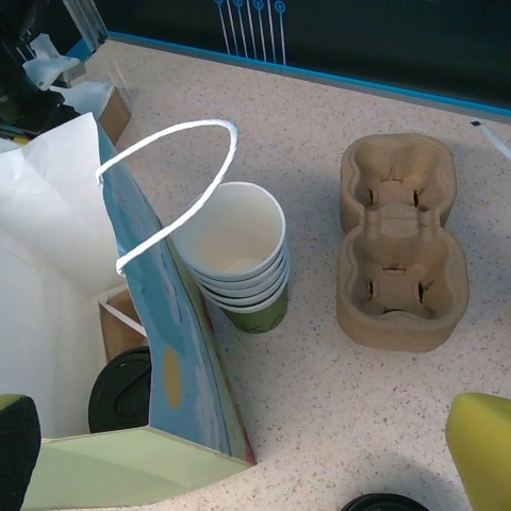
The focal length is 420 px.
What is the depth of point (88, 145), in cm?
28.8
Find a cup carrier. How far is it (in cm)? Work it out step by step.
Pixel: (402, 256)
Edge pixels: (343, 243), (458, 243)
Size in pixels = 458 − 343 = 115 px
Actual size ≈ 9.7 cm
Distance = focal length × actual size ÷ size in pixels = 420 × 9.7 ÷ 115 = 35.4 cm
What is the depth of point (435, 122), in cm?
55.5
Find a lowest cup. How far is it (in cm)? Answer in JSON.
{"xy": [266, 311], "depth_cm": 38.0}
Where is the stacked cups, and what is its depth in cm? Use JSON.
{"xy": [234, 229], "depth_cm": 38.6}
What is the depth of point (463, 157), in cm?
52.0
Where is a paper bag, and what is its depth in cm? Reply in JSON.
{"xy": [9, 277], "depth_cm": 31.9}
